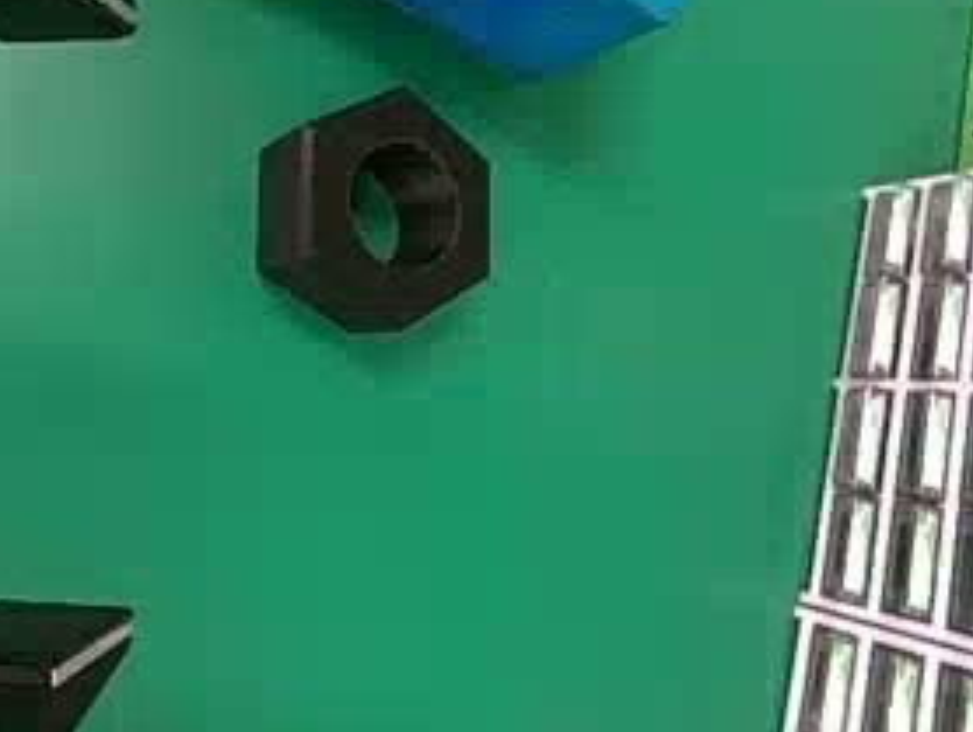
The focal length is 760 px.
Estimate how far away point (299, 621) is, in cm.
31.5
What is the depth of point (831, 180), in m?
0.584
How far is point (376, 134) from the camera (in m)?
0.289
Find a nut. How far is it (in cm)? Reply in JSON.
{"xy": [383, 138], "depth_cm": 29.2}
